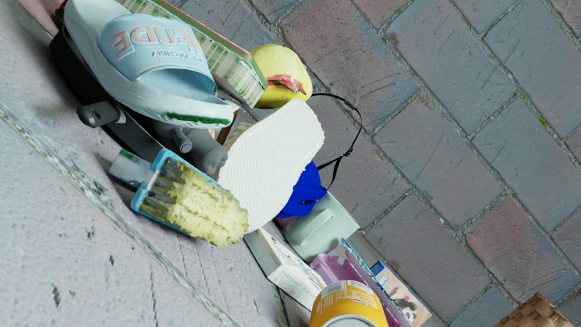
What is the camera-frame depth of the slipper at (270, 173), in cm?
81.6
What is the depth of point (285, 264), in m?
0.771
